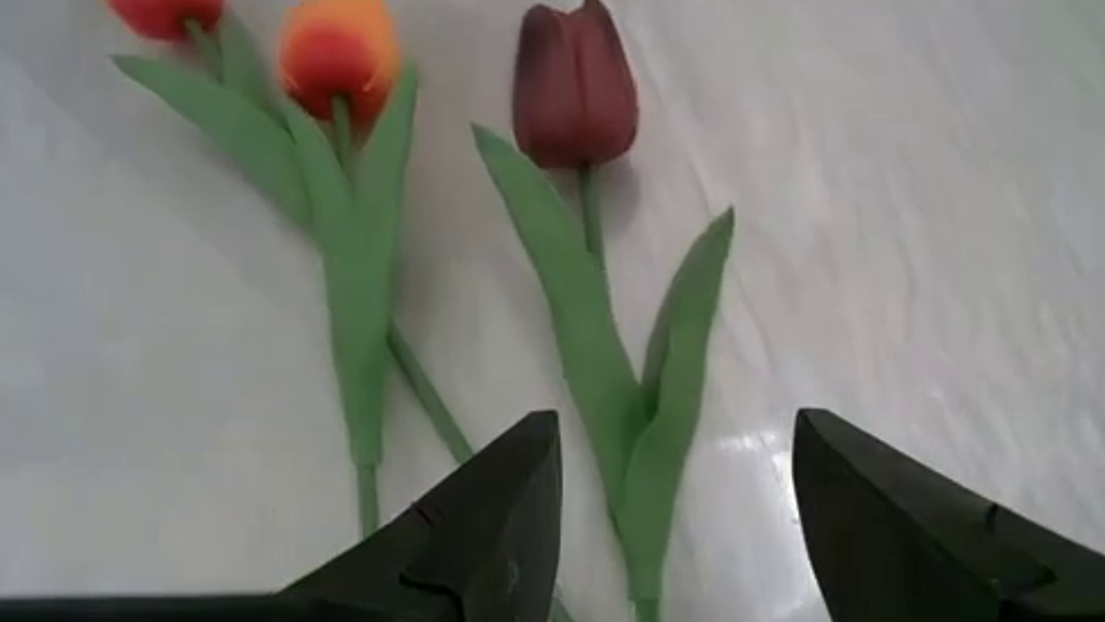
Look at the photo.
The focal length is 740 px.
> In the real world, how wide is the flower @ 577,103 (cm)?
Roughly 3.2 centimetres
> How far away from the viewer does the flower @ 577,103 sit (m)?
Roughly 0.196 metres
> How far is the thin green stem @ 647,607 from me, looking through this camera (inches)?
Roughly 6.8 inches
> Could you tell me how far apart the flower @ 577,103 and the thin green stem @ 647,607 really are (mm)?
Roughly 129 millimetres
